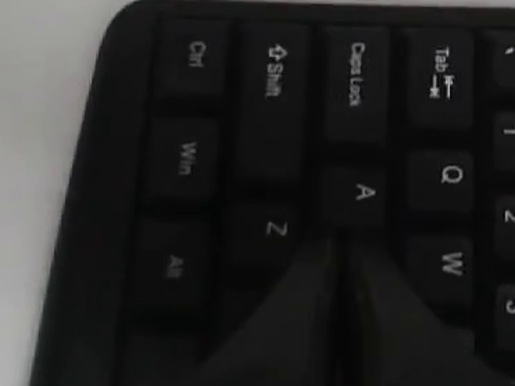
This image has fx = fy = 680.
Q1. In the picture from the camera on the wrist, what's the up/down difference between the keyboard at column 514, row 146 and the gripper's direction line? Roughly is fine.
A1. 0.02 meters up

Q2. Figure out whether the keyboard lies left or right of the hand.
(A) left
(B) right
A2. B

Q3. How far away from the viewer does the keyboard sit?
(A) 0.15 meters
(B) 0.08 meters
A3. A

